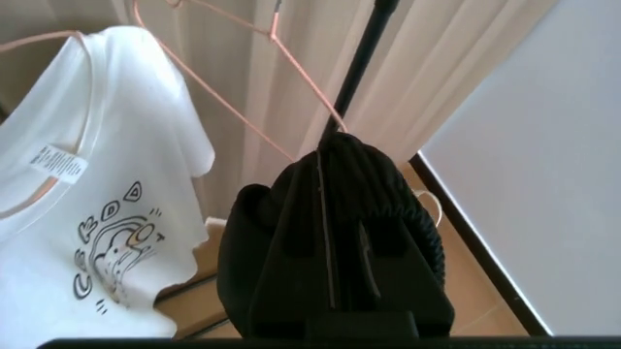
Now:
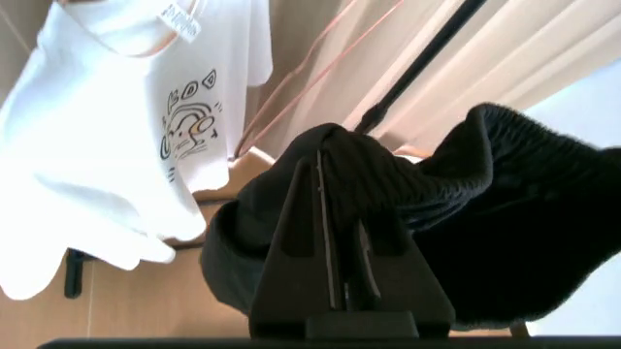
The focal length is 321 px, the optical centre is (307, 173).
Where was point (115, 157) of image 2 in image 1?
[30, 324]
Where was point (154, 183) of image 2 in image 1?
[99, 320]
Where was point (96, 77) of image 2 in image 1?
out of view
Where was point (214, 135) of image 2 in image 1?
[161, 238]
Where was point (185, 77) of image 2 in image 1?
[97, 202]
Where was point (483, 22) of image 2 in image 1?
[391, 43]
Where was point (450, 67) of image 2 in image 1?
[377, 88]
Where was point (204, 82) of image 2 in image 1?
[126, 198]
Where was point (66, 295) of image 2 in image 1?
out of view
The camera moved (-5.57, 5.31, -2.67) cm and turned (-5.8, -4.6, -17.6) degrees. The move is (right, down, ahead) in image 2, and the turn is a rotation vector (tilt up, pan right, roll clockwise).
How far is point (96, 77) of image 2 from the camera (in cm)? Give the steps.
Match in image 1: out of view, so can't triangulate
Depth ≈ 29.3 cm
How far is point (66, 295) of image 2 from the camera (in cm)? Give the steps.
Match in image 1: out of view, so can't triangulate
Depth ≈ 101.2 cm
